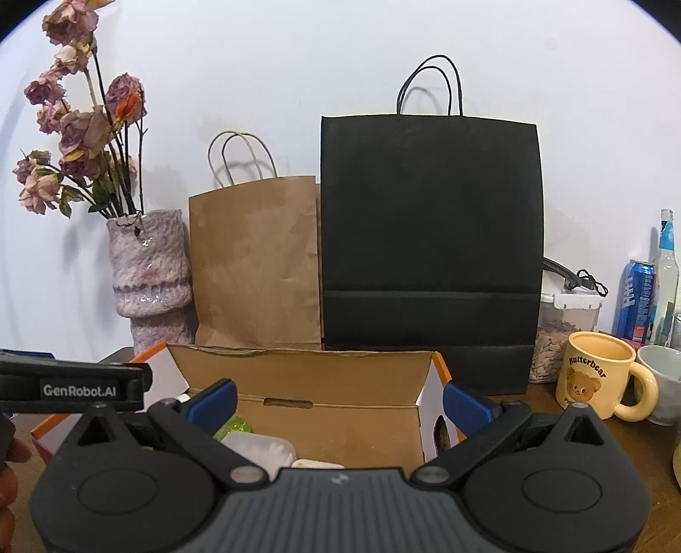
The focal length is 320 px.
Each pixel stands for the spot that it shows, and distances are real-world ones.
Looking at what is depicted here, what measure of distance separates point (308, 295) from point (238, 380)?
13.6 centimetres

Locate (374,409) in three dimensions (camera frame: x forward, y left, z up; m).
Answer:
(0.337, -0.037, -0.113)

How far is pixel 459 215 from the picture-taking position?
1.015 feet

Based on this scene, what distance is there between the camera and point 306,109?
0.399 m

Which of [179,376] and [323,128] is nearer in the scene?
[323,128]

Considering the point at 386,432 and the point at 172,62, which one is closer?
the point at 386,432

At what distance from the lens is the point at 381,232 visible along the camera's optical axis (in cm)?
32.7

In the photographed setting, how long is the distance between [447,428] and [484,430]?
170 mm

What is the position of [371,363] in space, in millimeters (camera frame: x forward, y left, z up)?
(327, -31, -59)

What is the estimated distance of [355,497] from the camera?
5.0 centimetres

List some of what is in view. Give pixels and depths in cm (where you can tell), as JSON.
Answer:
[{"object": "blue can", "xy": [636, 298]}, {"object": "yellow bear mug", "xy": [596, 379], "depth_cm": 25.2}, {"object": "white container", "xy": [262, 451], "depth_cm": 21.6}]

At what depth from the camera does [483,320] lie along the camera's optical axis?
13.02 inches

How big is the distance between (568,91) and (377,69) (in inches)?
12.67

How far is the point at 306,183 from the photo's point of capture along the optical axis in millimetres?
383

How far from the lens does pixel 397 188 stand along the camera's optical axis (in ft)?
1.030

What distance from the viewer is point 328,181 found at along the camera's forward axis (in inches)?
12.68

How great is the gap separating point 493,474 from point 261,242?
38.6 centimetres

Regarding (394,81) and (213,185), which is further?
(213,185)
